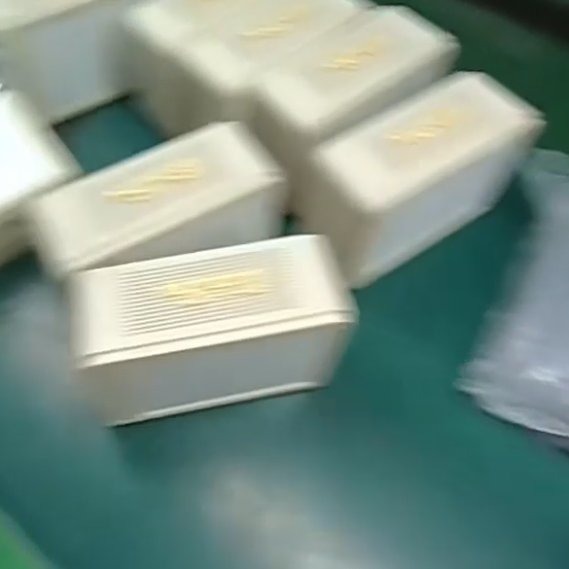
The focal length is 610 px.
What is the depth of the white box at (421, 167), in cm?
40.9
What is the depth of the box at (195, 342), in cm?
35.9
